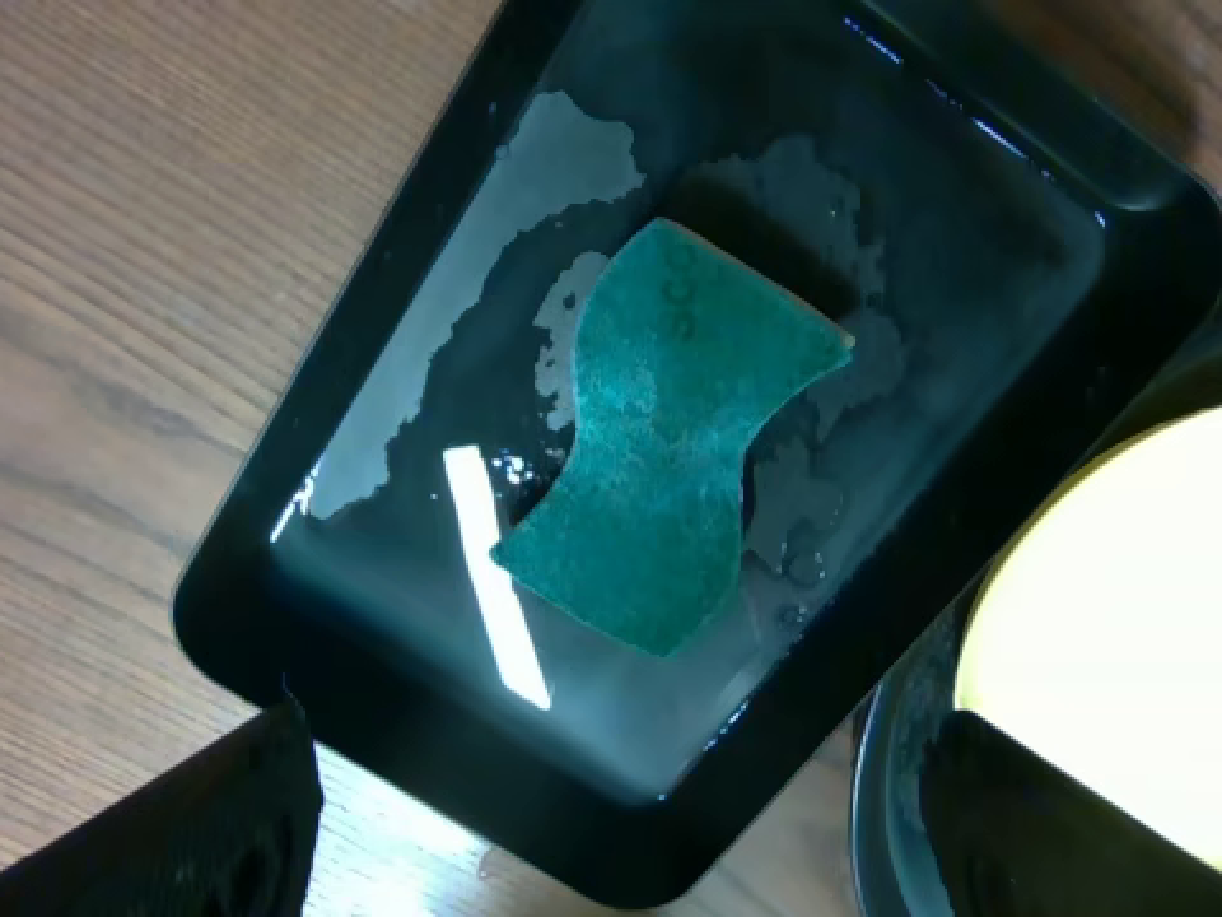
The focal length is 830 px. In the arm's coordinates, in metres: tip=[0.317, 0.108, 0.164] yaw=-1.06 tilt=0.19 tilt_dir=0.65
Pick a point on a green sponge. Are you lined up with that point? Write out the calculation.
Green sponge: pixel (703, 345)
Going straight down, the gripper lands at: (635, 443)
Offset right in the image ≈ 0.018 m
Offset up in the image ≈ 0.028 m
Image right, in the arm's axes = (cos(yaw), sin(yaw)) = (cos(-1.06), sin(-1.06)) = (0.489, -0.872)
Image up, in the arm's axes = (-sin(yaw), cos(yaw)) = (0.872, 0.489)
Move = offset right × image right + offset up × image up = 0.018 × (0.489, -0.872) + 0.028 × (0.872, 0.489) = (0.033, -0.002) m
Target = tip + move = (0.317, 0.108) + (0.033, -0.002) = (0.350, 0.106) m
Distance to move = √(0.033² + (-0.002)²) = 0.033 m
Lined up (within 0.02 m)? 0.033 ≥ 0.02, so no
